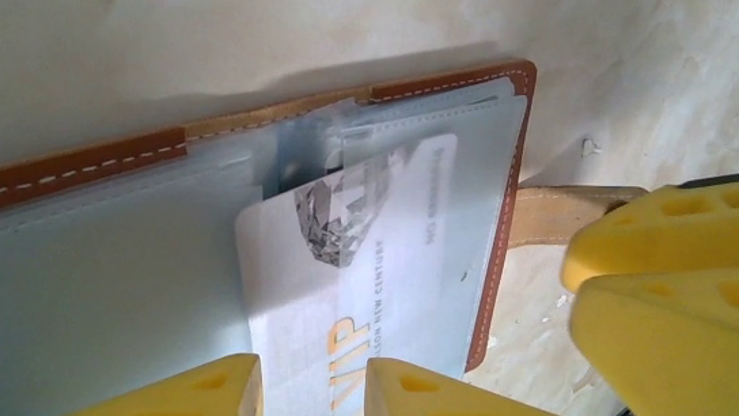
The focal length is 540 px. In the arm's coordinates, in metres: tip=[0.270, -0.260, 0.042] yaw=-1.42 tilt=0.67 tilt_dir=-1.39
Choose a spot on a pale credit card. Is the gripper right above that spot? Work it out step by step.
Pale credit card: at (341, 253)
Where the gripper would land: (263, 332)
Offset right in the image ≈ 0.019 m
Offset up in the image ≈ 0.011 m
Image right, in the arm's axes = (cos(yaw), sin(yaw)) = (cos(-1.42), sin(-1.42)) = (0.150, -0.989)
Image up, in the arm's axes = (-sin(yaw), cos(yaw)) = (0.989, 0.150)
Move = offset right × image right + offset up × image up = 0.019 × (0.150, -0.989) + 0.011 × (0.989, 0.150) = (0.014, -0.017) m
New position = tip + move = (0.270, -0.260) + (0.014, -0.017) = (0.284, -0.277) m
Length of the move = √(0.014² + (-0.017)²) = 0.022 m
Lined up (within 0.02 m)? 0.022 ≥ 0.02, so no
